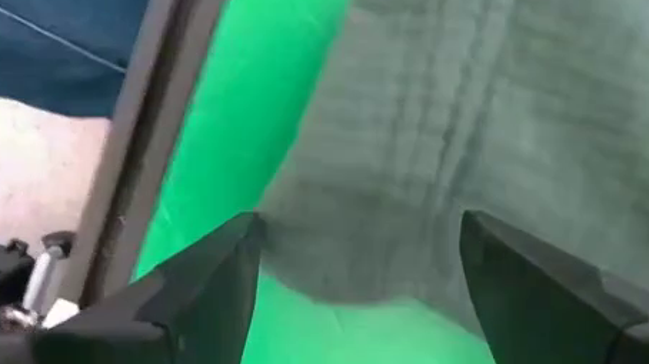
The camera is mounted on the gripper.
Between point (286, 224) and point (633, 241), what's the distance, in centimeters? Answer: approx. 10 cm
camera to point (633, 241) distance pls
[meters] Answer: approx. 0.13 m
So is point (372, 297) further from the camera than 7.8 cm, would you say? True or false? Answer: true
